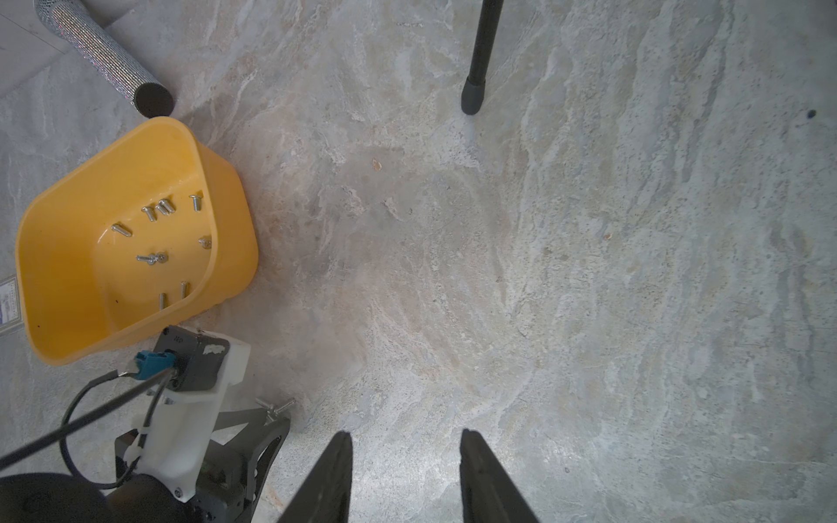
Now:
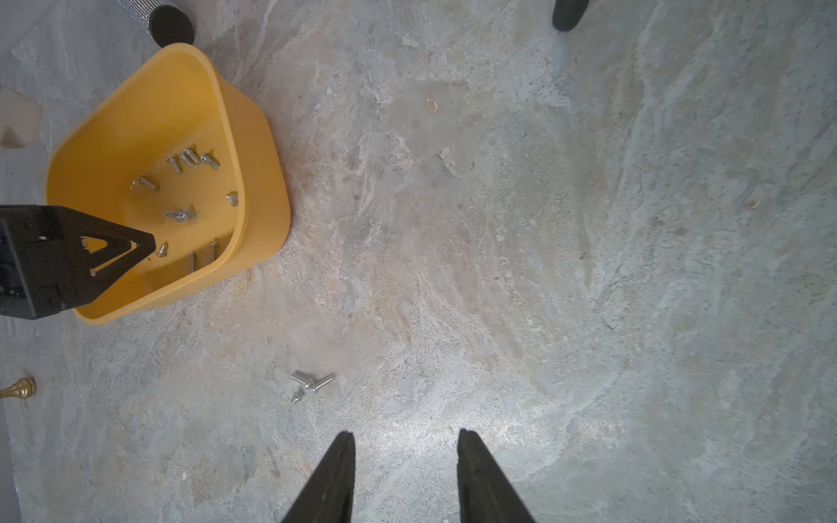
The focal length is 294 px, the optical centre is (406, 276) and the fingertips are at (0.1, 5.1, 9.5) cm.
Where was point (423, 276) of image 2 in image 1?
[375, 302]
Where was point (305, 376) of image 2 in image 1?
[270, 402]
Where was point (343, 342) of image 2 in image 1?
[306, 366]
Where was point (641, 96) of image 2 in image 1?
[527, 160]
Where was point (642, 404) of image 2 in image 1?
[552, 396]
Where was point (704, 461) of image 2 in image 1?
[602, 439]
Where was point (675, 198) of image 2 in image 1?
[557, 233]
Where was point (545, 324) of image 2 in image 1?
[474, 336]
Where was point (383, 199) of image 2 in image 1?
[340, 240]
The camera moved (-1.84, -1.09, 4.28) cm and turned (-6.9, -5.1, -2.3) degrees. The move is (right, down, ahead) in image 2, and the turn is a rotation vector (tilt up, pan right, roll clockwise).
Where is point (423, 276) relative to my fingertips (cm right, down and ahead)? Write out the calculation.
Match in image 1: (375, 302)
Lens distortion: small
With the camera's turn undone = (375, 302) rotated by (6.9, 5.1, 2.3) degrees = (401, 266)
Shift in x = 401 − 423 = -22 px
Pixels from centre = 401 − 406 = -5 px
Depth = (focal length × move right − pixels from centre × move ahead) ÷ shift = (294 × (-1.84) − (-5) × 4.28) ÷ (-22) = (-540.96 − (-21.4)) ÷ (-22) = -519.56 ÷ (-22) = 23.6 cm
Right of the camera = (x − centre x) × depth ÷ focal length = (423 − 406) × 23.6 ÷ 294 = 1.4 cm
Down from the camera = (y − centre y) × depth ÷ focal length = (276 − 276) × 23.6 ÷ 294 = 0.0 cm
Offset = (right, down, depth) − fingertips = (1.4, 0.0, 23.6) − (0.1, 5.1, 9.5) = (1.3, -5.1, 14.1) cm
Would closing now pinch that exact spot? no
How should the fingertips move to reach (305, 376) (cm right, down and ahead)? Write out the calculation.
Match in image 1: (270, 402)
Lens distortion: small, but non-square pixels can throw off triangulation
Depth ≈ 27.7 cm
Right of the camera ≈ -9.5 cm
Down from the camera ≈ 8.8 cm
Offset = (right, down, depth) − fingertips = (-9.5, 8.8, 27.7) − (0.1, 5.1, 9.5) = (-9.6, 3.7, 18.2) cm
Would closing now pinch that exact spot? no
